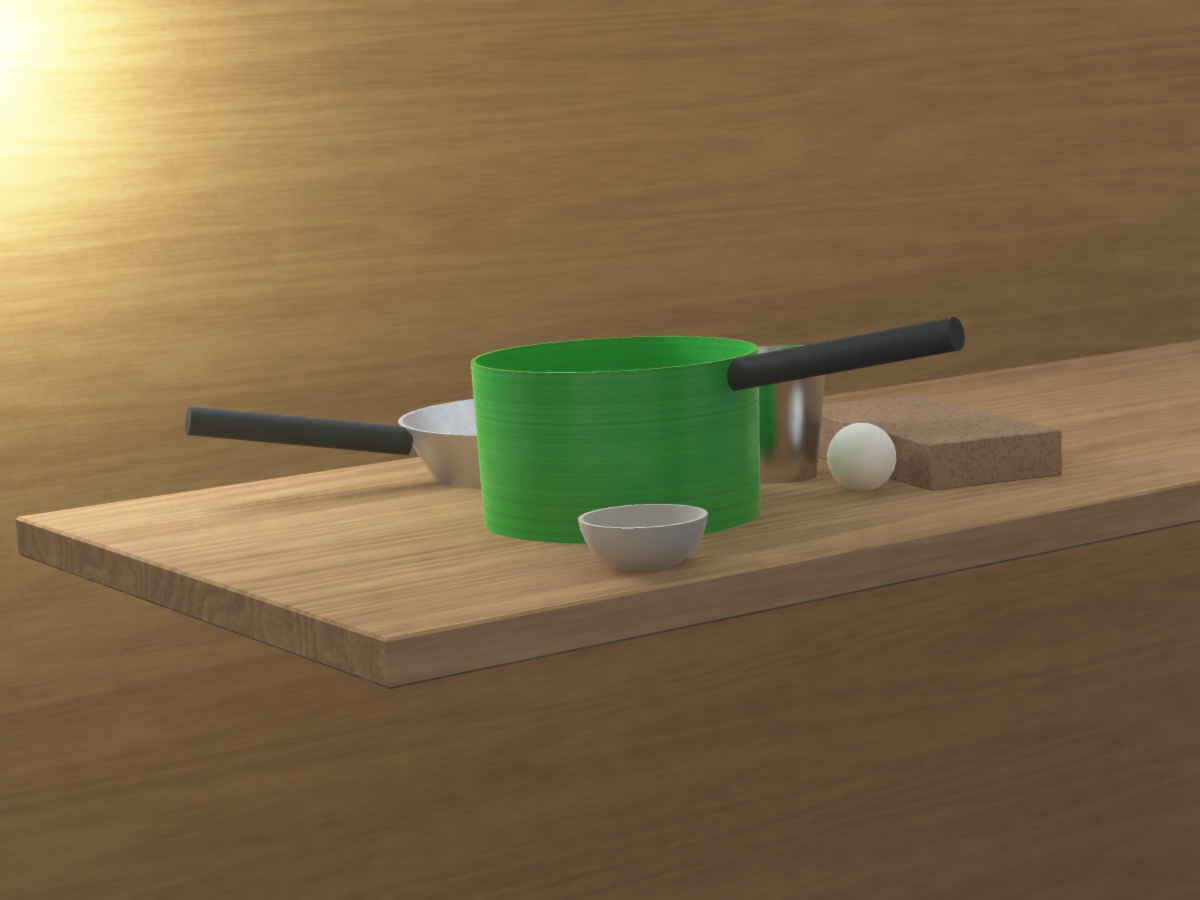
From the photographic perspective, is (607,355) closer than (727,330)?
Yes

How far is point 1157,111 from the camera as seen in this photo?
281.0 cm

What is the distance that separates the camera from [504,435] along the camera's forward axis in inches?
66.76

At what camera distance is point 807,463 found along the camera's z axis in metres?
1.87

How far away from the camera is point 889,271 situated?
2613mm

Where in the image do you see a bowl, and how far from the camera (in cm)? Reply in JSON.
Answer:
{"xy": [643, 535], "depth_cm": 154.6}

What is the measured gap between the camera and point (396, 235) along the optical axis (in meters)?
2.28

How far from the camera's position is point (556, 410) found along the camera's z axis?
5.459 ft

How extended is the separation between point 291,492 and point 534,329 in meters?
0.49

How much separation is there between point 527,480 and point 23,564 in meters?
0.61

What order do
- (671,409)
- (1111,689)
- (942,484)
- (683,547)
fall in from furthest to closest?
(1111,689) → (942,484) → (671,409) → (683,547)

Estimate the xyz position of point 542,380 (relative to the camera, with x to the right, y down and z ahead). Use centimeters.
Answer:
(-3.8, -4.6, 166.4)

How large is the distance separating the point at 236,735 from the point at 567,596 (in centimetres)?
80.3

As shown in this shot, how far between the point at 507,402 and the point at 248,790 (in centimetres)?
70.4

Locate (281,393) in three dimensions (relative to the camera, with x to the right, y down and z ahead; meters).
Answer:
(-0.282, -0.050, 2.230)

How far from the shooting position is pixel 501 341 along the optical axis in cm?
235.4

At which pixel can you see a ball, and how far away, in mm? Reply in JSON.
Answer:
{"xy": [861, 457], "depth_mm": 1790}

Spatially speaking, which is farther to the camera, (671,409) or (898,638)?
(898,638)

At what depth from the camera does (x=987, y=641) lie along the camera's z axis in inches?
108.08
